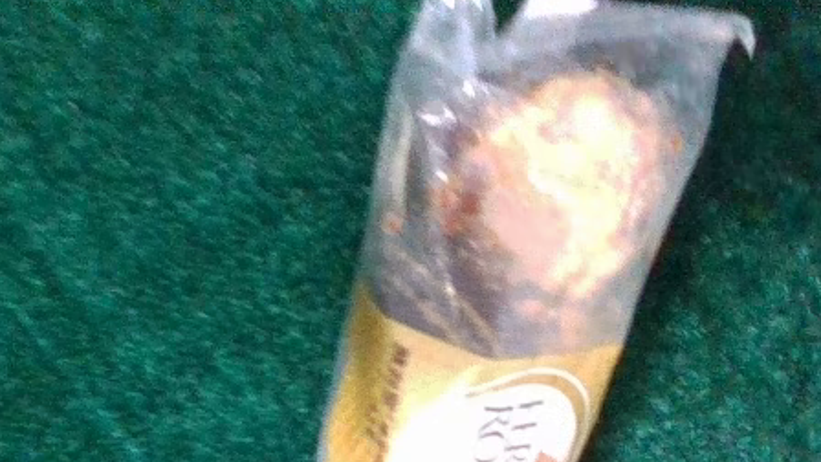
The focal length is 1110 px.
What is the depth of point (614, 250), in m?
0.151
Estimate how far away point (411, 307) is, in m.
0.151
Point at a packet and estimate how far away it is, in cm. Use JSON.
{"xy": [539, 151], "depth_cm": 14.5}
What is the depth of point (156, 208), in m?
0.191
